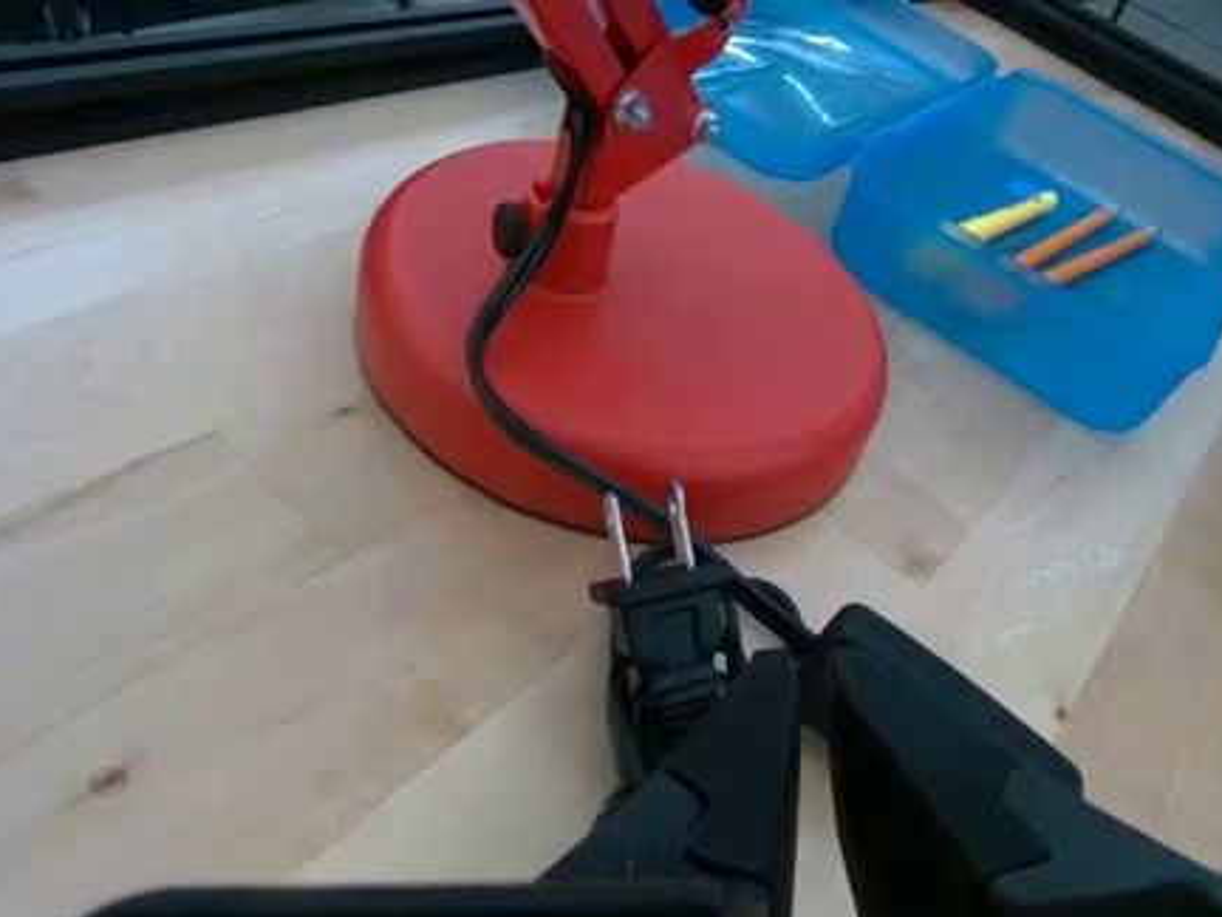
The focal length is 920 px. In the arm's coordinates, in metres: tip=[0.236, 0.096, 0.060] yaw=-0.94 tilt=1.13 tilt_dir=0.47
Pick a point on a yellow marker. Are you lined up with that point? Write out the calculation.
Yellow marker: pixel (1002, 222)
Going straight down, the gripper lands at: (638, 908)
Gap right in the image ≈ 0.138 m
Gap up in the image ≈ 0.296 m
Image right, in the arm's axes = (cos(yaw), sin(yaw)) = (cos(-0.94), sin(-0.94)) = (0.590, -0.808)
Image up, in the arm's axes = (-sin(yaw), cos(yaw)) = (0.808, 0.590)
Move = gap right * image right + gap up * image up = 0.138 * (0.590, -0.808) + 0.296 * (0.808, 0.590) = (0.321, 0.063) m
Target = tip + move = (0.236, 0.096) + (0.321, 0.063) = (0.557, 0.159) m
Length of the move = sqrt(0.321^2 + 0.063^2) = 0.327 m
Lined up (within 0.02 m)? 0.327 >= 0.02, so no
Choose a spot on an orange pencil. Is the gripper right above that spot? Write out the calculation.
Orange pencil: pixel (1135, 241)
Going straight down, the gripper lands at: (638, 908)
Gap right in the image ≈ 0.212 m
Gap up in the image ≈ 0.318 m
Image right, in the arm's axes = (cos(yaw), sin(yaw)) = (cos(-0.94), sin(-0.94)) = (0.590, -0.808)
Image up, in the arm's axes = (-sin(yaw), cos(yaw)) = (0.808, 0.590)
Move = gap right * image right + gap up * image up = 0.212 * (0.590, -0.808) + 0.318 * (0.808, 0.590) = (0.382, 0.016) m
Target = tip + move = (0.236, 0.096) + (0.382, 0.016) = (0.618, 0.112) m
Length of the move = sqrt(0.382^2 + 0.016^2) = 0.382 m
Lined up (within 0.02 m)? 0.382 >= 0.02, so no
